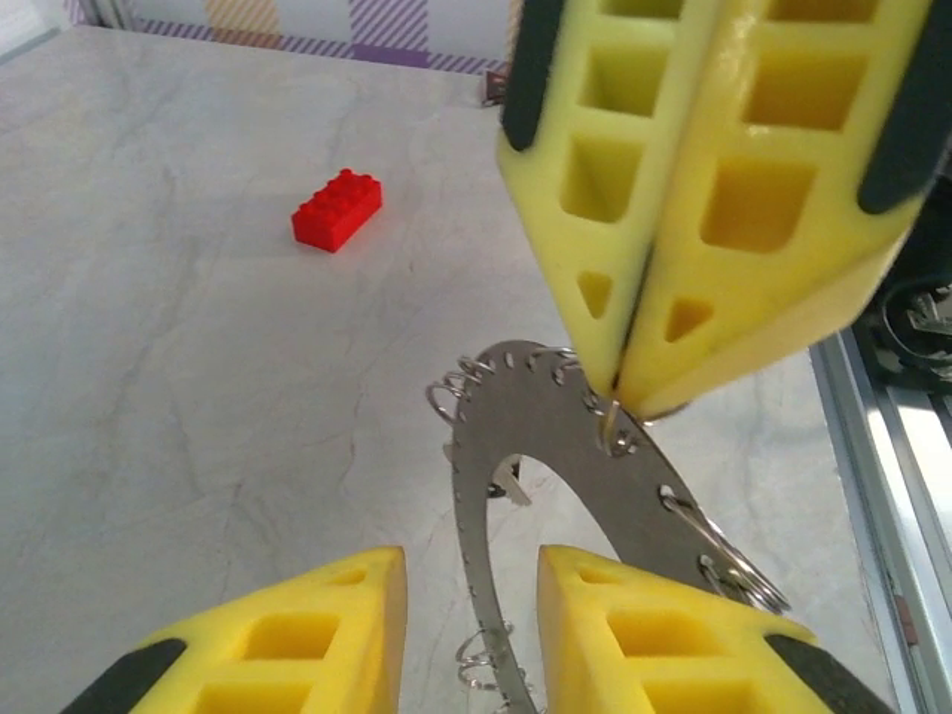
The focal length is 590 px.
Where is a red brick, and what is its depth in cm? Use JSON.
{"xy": [336, 208], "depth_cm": 38.1}
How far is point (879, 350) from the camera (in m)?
0.333
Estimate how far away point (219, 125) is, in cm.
49.1
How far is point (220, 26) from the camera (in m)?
0.677
